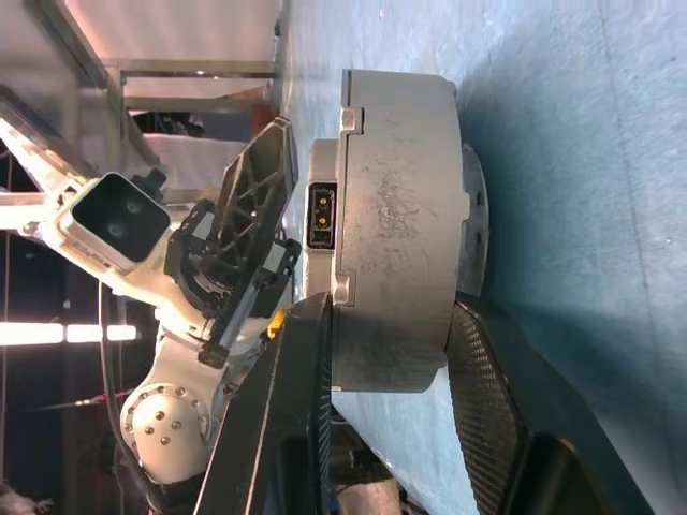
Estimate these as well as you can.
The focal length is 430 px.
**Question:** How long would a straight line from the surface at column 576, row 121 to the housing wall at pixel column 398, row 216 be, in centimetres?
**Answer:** 4.5 centimetres or so.

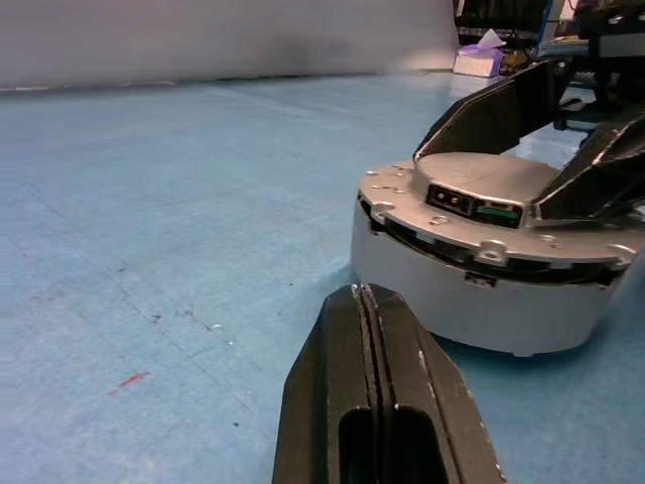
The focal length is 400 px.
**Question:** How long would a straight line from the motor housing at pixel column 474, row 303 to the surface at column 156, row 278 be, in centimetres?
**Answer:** 10.9 centimetres or so.

